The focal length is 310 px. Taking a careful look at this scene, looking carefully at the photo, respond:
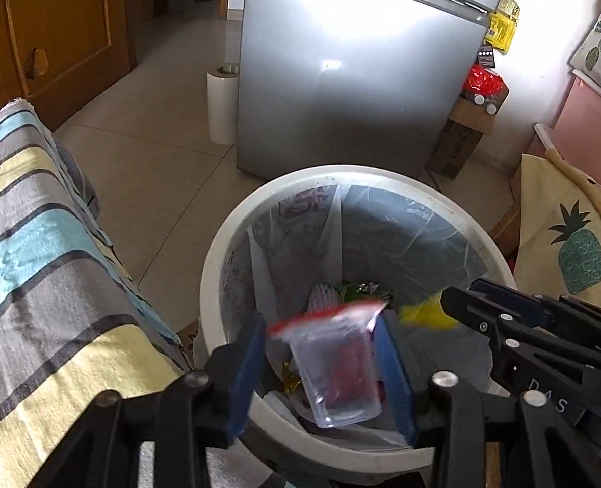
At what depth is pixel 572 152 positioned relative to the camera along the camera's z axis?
2.304 ft

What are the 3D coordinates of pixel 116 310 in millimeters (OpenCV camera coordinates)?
(-92, 33, 135)

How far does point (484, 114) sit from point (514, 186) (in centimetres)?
43.6

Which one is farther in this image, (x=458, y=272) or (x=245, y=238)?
(x=458, y=272)

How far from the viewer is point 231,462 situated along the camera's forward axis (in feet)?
0.33

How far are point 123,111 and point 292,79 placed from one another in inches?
34.13

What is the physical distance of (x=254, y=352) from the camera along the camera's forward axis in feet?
0.31

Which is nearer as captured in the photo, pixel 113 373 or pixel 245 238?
pixel 113 373

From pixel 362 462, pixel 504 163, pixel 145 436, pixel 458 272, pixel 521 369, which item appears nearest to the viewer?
pixel 145 436

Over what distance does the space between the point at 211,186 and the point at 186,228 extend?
16.1 centimetres

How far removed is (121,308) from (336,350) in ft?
0.36

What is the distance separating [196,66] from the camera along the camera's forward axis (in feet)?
4.45

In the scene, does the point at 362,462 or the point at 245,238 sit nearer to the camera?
the point at 362,462

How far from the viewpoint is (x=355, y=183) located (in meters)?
0.28

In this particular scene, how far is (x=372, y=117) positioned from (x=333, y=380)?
0.61 m

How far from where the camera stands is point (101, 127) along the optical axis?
98.9cm

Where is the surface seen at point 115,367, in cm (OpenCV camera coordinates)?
(-8.2, 5.4, 11.3)

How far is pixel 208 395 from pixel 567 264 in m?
0.52

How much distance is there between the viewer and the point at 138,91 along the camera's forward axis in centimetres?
116.1

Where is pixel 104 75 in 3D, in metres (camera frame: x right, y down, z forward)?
(-0.932, -0.774, 1.098)

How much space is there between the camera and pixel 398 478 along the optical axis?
0.25m

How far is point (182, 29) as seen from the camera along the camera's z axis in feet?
5.72

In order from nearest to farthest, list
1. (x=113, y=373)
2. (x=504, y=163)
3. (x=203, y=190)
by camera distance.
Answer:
(x=113, y=373), (x=203, y=190), (x=504, y=163)
